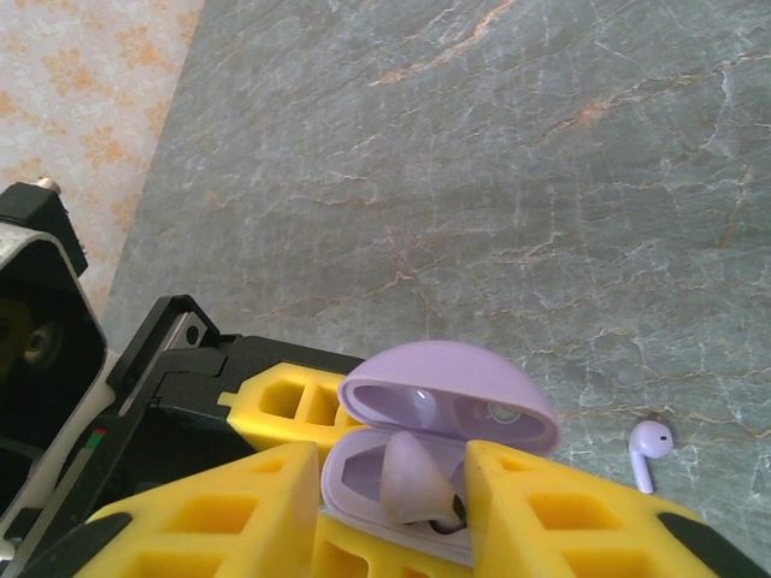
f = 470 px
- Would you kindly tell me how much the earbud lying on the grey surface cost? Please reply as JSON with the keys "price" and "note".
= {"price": null, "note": "I'm sorry, but the price can't be determined from the photo."}
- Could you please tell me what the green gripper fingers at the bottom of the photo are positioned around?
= The gripper fingers are actually yellow, and they are on either side of an open lilac case.
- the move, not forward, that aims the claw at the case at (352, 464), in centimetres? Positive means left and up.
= [0.9, -0.8]
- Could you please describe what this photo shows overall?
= Yellow gripper fingers reach over a grey, stone-patterned surface with pale and rusty veins, with an open lilac case between them. A small lilac earbud lies off to the right, and dark equipment with yellow parts is on the left. A pale surface with an orange floral pattern shows in the top left corner.
